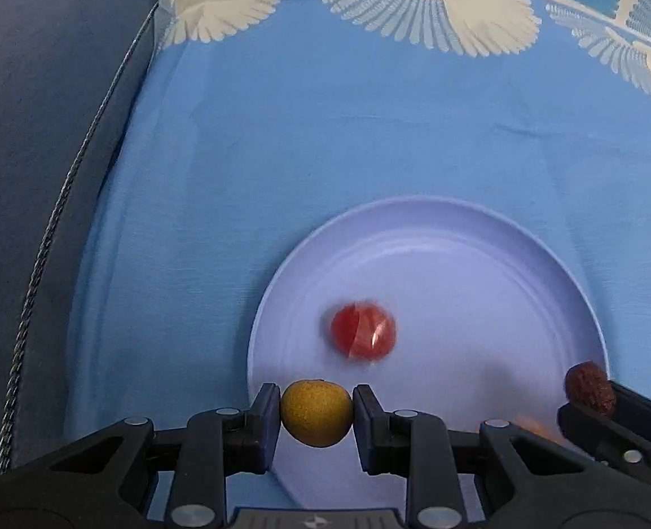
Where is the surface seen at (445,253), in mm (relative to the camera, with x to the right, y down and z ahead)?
(72, -7, 245)

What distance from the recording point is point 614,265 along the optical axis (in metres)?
0.26

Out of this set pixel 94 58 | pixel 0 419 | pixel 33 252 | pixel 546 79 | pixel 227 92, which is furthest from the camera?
pixel 546 79

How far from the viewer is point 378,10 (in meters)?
0.39

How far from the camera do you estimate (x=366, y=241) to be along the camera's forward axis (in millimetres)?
242

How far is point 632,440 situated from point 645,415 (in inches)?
1.09

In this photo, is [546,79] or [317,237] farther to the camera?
[546,79]

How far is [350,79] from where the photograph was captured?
33.7 centimetres

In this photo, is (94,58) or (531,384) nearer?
(531,384)

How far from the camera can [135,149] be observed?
0.919 ft

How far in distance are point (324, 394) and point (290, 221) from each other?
14.9cm

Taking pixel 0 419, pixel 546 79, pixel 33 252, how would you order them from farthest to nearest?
pixel 546 79
pixel 33 252
pixel 0 419

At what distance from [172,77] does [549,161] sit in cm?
32.9

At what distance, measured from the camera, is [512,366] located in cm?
21.6

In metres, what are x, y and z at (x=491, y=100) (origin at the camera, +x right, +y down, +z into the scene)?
(0.147, -0.148, 0.333)

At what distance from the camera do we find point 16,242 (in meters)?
0.18

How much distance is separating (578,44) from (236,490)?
56.3 centimetres

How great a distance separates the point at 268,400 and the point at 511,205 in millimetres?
235

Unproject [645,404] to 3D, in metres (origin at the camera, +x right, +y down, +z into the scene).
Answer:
(0.138, 0.057, 0.134)

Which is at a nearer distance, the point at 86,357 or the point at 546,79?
the point at 86,357

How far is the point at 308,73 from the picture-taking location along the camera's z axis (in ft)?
1.11

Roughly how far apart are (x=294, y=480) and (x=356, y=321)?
0.272 ft

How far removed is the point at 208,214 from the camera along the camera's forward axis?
265mm
